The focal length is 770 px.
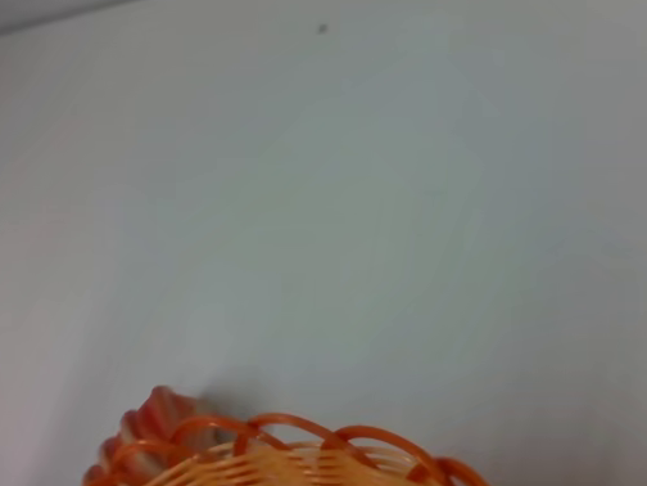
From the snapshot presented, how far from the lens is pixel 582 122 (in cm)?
31.3

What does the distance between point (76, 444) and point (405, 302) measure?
9.00 inches

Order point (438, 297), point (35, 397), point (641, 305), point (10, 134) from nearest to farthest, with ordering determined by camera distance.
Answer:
point (641, 305)
point (438, 297)
point (35, 397)
point (10, 134)

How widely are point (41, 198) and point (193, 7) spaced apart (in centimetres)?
18.2

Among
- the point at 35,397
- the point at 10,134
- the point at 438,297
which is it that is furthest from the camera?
the point at 10,134

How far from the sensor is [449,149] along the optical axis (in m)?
0.352

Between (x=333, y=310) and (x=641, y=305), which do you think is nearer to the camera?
(x=641, y=305)

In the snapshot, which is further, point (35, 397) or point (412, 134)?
point (35, 397)

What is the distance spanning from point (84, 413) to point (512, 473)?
27.6 cm

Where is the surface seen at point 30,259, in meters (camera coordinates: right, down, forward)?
(-0.211, 0.012, 0.571)

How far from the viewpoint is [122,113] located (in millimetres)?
566

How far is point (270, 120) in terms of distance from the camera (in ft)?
1.478

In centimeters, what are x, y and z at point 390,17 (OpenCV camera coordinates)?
(3.6, -11.9, 41.6)

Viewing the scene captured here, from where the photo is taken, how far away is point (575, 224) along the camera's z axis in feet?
0.971

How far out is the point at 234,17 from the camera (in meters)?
0.519

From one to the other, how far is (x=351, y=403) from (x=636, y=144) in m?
0.155

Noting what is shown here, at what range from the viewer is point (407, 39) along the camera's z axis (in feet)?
1.316

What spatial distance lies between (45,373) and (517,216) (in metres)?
0.328

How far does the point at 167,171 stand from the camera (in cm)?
49.9

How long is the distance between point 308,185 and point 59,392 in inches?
8.21

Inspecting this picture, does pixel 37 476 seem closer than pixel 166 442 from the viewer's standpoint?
No

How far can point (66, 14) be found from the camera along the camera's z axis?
0.690m

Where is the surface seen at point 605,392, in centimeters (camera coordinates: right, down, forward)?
(9.6, 5.1, 26.3)
